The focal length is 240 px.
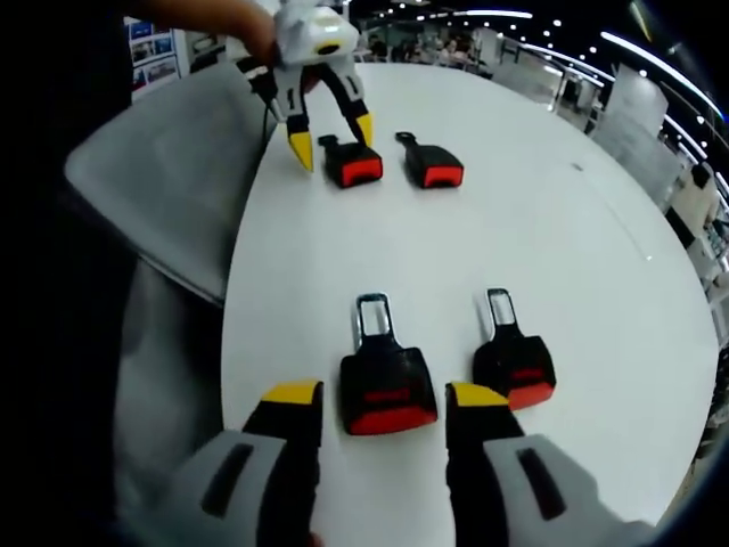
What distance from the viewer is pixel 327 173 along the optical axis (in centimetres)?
26.5

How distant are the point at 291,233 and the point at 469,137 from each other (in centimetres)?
35.0

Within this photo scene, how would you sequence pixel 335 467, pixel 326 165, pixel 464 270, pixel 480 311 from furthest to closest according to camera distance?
pixel 326 165
pixel 464 270
pixel 480 311
pixel 335 467

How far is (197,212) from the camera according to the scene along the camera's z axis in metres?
0.191

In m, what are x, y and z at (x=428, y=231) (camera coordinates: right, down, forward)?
(0.050, -0.042, 0.211)

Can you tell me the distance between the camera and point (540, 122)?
525 millimetres

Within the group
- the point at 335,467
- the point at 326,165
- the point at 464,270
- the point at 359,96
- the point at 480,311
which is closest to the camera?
the point at 335,467

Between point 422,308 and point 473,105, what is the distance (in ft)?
2.143

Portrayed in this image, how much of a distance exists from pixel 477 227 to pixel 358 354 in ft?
0.553

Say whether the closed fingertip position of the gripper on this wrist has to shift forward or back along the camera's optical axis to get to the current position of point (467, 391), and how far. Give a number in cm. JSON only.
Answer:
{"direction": "back", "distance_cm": 3.6}

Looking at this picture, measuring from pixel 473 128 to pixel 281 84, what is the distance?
370mm

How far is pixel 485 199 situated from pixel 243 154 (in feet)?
1.164

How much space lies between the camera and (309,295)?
17.5cm

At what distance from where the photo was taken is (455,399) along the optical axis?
0.086 meters

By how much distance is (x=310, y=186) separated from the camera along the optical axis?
252 millimetres

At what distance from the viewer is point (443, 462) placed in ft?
0.362

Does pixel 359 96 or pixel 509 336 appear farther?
pixel 359 96

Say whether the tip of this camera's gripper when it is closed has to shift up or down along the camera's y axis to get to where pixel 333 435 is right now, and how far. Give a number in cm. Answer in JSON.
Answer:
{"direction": "down", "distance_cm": 3.3}

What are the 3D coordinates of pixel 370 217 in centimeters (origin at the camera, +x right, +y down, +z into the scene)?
(-0.2, -5.8, 22.1)

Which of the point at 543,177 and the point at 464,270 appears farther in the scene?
the point at 543,177

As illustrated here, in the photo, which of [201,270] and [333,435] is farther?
[201,270]

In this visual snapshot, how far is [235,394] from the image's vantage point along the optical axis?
131 mm

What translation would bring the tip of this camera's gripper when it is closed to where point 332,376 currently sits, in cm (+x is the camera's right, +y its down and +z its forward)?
(-3.0, 0.1, 1.7)

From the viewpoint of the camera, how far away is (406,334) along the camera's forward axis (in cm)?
15.9

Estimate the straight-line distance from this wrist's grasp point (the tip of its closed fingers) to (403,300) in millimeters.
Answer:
69

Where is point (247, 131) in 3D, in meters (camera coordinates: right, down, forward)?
(-0.223, -0.260, 0.325)

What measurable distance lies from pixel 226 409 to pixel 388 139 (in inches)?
14.99
